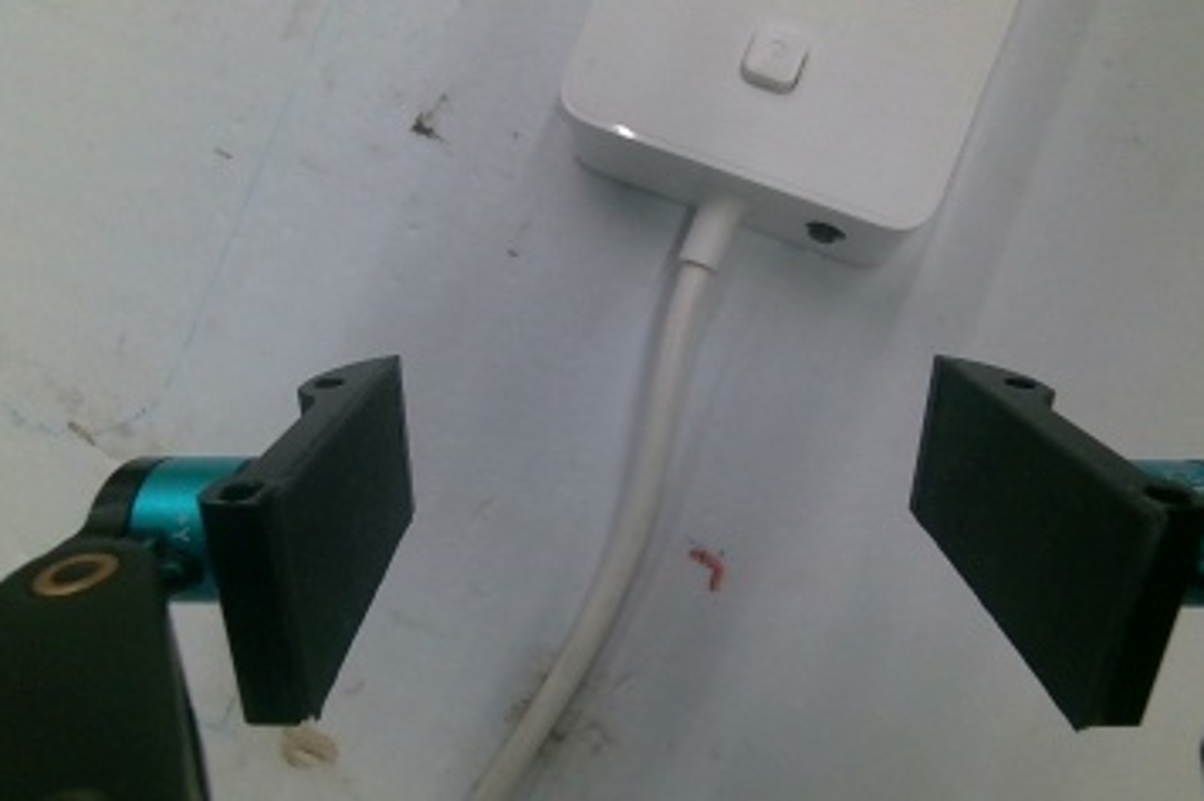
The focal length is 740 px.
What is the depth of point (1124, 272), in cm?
17.4
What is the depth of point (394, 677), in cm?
18.5
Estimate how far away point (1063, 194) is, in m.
0.177
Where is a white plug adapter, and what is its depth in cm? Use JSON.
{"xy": [786, 99], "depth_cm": 15.7}
